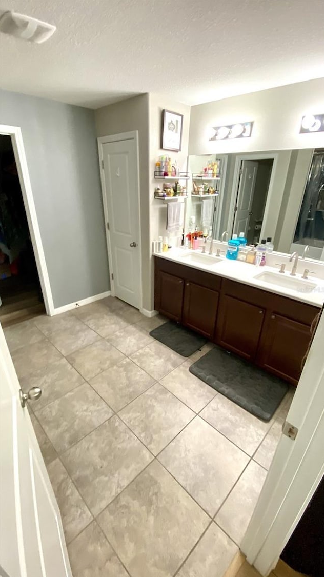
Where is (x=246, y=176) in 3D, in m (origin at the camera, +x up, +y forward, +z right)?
(1.11, 2.41, 0.84)

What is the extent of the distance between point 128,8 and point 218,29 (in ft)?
1.52

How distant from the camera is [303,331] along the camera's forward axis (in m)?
1.83

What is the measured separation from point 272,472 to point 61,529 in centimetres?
103

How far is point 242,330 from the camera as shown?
221 centimetres

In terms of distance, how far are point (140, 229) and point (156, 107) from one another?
1145 mm

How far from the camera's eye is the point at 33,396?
34.1 inches

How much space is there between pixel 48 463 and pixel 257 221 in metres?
2.58

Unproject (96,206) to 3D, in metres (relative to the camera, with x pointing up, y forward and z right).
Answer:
(1.04, 3.09, -0.83)

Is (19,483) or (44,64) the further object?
(44,64)

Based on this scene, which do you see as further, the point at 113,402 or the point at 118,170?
the point at 118,170

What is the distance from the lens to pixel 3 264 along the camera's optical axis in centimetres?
402

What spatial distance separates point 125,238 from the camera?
9.96 ft

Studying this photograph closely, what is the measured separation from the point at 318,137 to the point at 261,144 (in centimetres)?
47

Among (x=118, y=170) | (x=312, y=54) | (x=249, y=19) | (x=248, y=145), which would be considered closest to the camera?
(x=249, y=19)

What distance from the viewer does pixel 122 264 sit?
3.25m

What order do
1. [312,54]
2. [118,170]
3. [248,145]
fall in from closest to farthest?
1. [312,54]
2. [248,145]
3. [118,170]

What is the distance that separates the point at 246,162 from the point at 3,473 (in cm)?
273

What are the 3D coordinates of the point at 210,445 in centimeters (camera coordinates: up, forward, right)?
(-106, 163, 33)

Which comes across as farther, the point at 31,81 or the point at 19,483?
the point at 31,81

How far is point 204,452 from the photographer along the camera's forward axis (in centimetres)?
159

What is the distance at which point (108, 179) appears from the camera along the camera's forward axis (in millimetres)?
2922

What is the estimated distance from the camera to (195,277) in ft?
8.03
